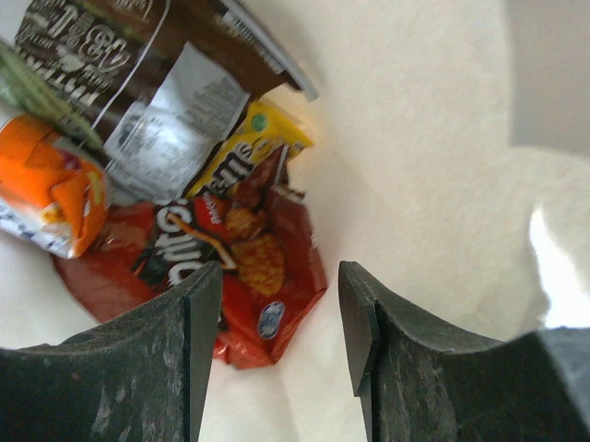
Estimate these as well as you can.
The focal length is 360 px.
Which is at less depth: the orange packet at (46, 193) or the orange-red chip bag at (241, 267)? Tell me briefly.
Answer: I'd say the orange packet.
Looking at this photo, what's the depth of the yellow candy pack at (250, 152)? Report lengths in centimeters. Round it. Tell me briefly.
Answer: Depth: 33 cm.
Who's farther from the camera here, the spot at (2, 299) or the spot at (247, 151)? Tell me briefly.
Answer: It's the spot at (247, 151).
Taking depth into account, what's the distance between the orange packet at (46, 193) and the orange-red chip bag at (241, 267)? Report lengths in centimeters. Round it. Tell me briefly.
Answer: Somewhere around 15 cm.
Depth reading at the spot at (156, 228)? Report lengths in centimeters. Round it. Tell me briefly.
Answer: Estimated at 27 cm.
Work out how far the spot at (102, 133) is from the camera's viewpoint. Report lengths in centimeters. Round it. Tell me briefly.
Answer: 27 cm, roughly.
